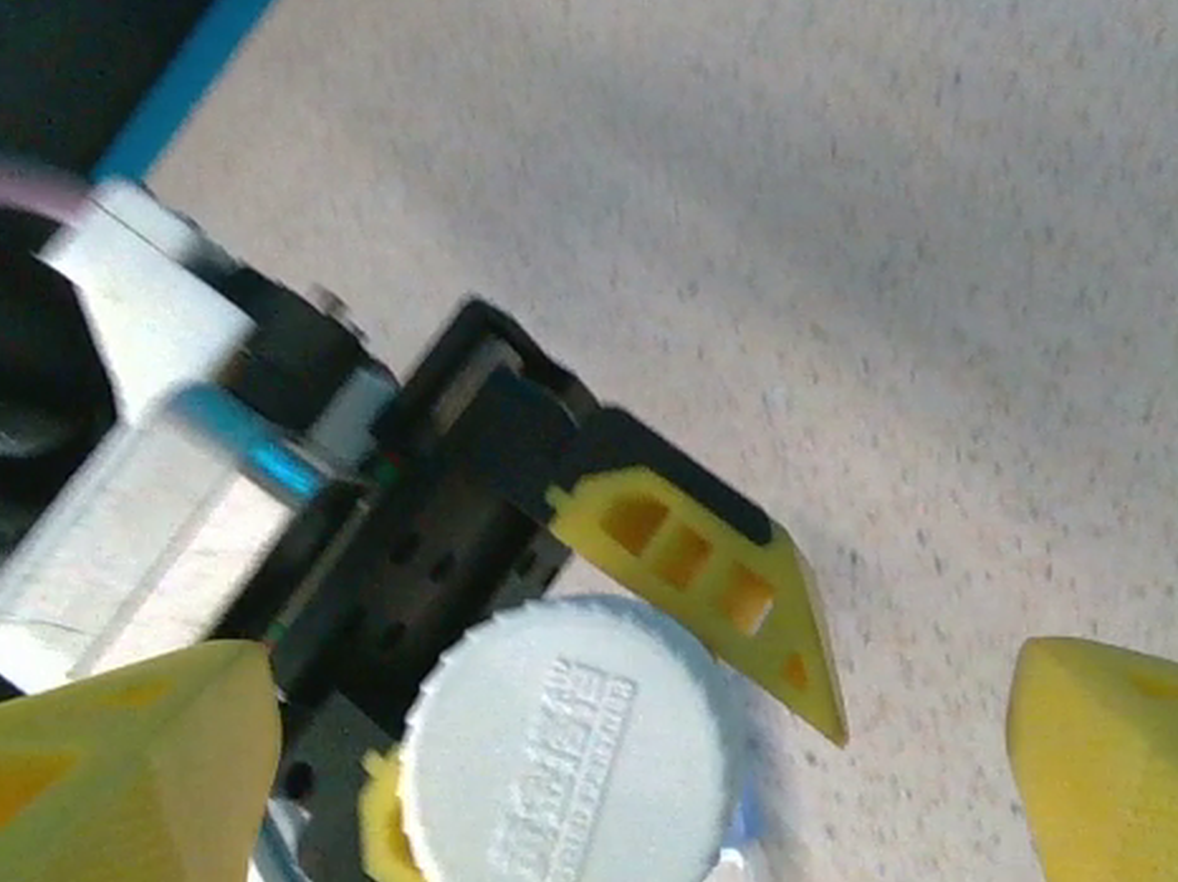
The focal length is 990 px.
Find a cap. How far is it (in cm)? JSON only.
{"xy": [562, 769], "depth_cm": 11.6}
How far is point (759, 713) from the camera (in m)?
0.37
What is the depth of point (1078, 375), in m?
0.36
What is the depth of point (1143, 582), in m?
0.33
